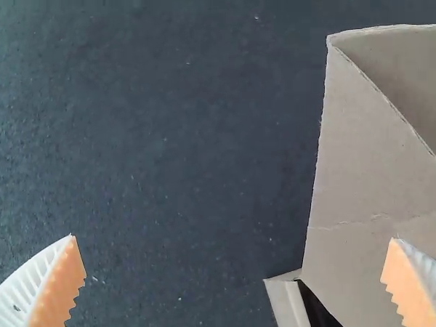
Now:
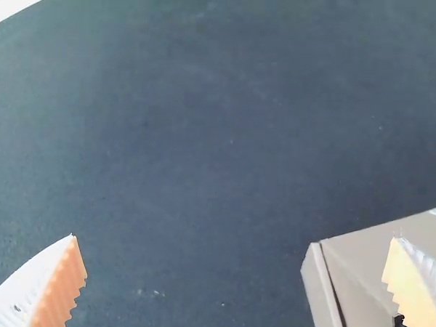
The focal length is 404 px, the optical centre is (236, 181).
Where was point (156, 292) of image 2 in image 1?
[93, 277]
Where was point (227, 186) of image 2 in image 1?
[187, 131]
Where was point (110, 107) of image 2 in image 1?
[46, 25]
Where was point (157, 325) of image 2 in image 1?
[95, 322]
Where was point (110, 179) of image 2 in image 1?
[38, 120]
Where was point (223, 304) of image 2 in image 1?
[179, 298]
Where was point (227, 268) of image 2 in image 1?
[185, 248]
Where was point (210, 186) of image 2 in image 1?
[164, 131]
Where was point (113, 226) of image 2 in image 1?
[39, 184]
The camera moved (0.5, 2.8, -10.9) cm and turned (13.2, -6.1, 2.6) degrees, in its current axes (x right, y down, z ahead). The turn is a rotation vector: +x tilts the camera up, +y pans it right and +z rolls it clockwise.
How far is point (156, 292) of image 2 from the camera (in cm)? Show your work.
Same point in image 1: (93, 277)
Lens distortion: too large to triangulate
Depth ≈ 35.8 cm
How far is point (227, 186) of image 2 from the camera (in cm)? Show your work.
Same point in image 1: (187, 131)
Lens distortion: small
With the camera's turn undone = (187, 131) rotated by (-13.2, 6.1, -2.6) degrees = (230, 226)
Parallax in y = 226 - 186 = 40 px
Pixels from centre = 226 - 181 = 45 px
Depth = (focal length × move down - pixels from centre × move ahead) / parallax = (404 × 2.8 - 45 × (-10.9)) / 40 = (1131.2 - (-490.5)) / 40 = 1621.7 / 40 = 40.5 cm
